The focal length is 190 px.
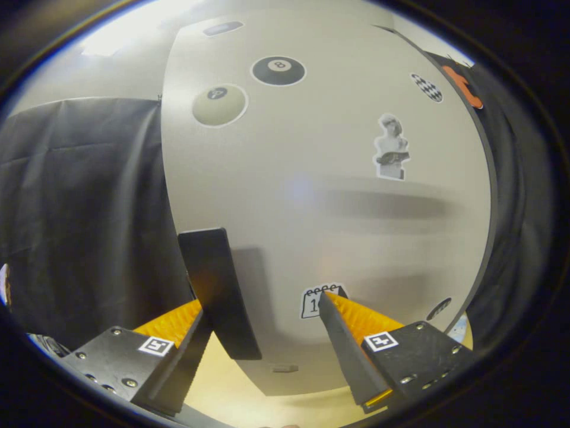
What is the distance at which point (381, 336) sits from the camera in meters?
0.071

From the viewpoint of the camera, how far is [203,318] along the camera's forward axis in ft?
0.341

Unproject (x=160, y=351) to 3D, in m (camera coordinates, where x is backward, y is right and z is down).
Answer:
(-0.052, -0.056, 0.072)

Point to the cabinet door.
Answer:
[325,196]

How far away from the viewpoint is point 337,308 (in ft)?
0.388

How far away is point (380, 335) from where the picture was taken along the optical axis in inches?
2.84

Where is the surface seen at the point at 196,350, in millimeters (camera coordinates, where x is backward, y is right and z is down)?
(-78, -50, 92)

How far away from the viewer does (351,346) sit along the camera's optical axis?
73mm

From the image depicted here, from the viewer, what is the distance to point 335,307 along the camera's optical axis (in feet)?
0.394

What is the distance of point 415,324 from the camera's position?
0.073 metres

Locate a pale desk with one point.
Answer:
(241, 392)

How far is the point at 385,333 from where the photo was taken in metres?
0.072
